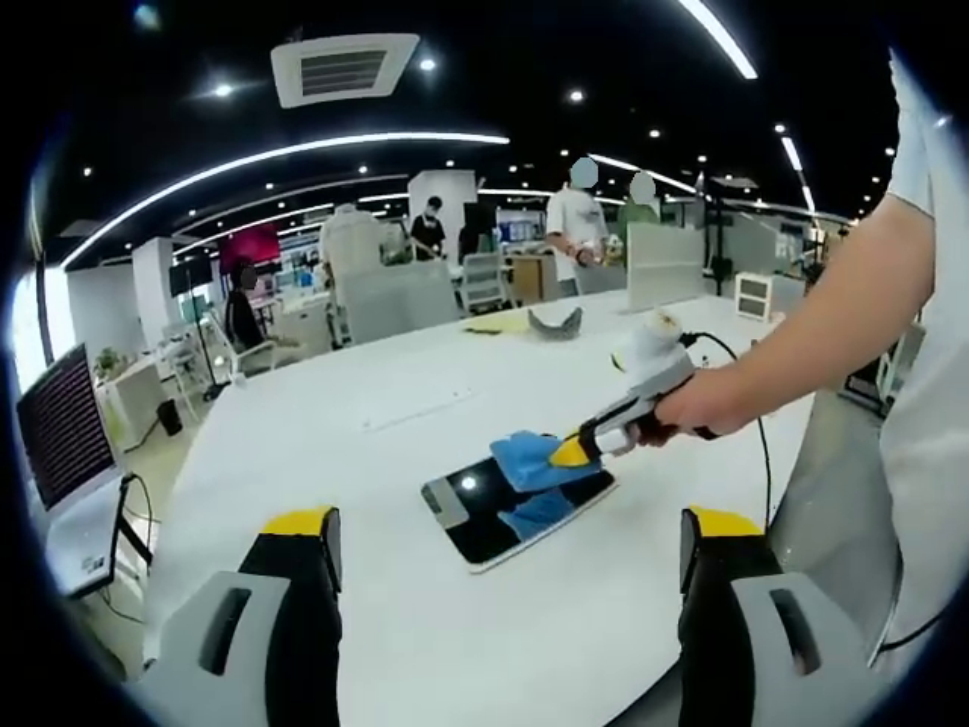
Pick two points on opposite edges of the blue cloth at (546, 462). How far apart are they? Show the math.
Physical size ≈ 6.1 cm
Edge pixels: (539, 435), (554, 486)
Size in pixels = √((554 - 539)² + (486 - 435)²) = 53 px
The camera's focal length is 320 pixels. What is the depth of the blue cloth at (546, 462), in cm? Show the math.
Depth = focal length · physical size / size in pixels = 320 · 6.1 / 53 = 36.8 cm
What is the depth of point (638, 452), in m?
0.46
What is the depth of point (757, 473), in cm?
36.2
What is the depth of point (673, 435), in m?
0.31
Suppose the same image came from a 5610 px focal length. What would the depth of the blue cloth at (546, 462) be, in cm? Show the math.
Depth = focal length · physical size / size in pixels = 5610 · 6.1 / 53 = 645.7 cm
